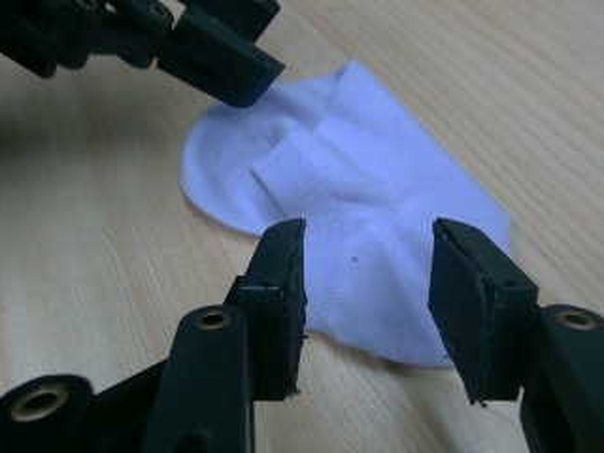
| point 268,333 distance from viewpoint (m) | 0.074 |
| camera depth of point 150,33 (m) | 0.134 |
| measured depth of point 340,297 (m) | 0.130 |
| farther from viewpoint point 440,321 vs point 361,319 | point 361,319 |
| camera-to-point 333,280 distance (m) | 0.132 |
